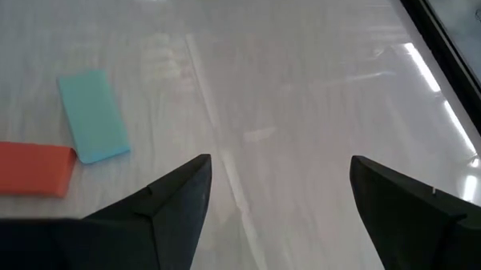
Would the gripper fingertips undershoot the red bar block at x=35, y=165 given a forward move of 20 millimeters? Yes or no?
yes
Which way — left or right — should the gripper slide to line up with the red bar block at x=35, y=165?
left
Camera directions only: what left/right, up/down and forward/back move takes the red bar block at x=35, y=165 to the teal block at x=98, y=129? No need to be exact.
27 millimeters right; 21 millimeters up; 18 millimeters forward
